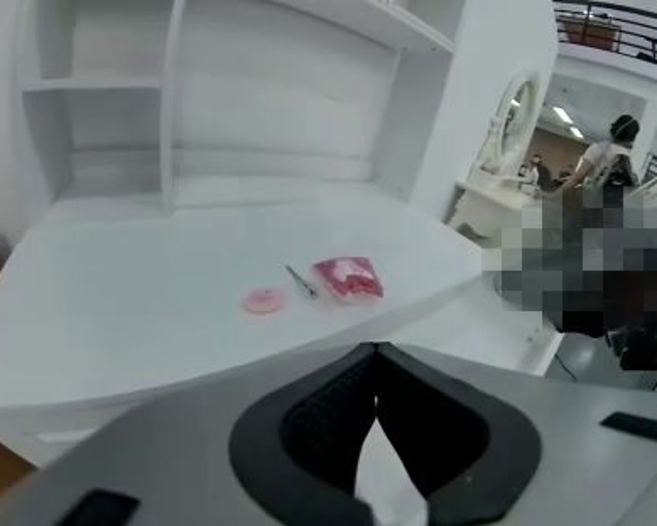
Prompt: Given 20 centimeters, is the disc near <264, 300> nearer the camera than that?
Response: No

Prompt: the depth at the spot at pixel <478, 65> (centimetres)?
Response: Approx. 87.4 centimeters

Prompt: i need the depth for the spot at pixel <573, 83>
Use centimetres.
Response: Approx. 225.7 centimeters

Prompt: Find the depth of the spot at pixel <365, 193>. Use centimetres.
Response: Approx. 82.2 centimeters

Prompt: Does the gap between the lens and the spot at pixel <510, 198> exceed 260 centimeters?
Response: No

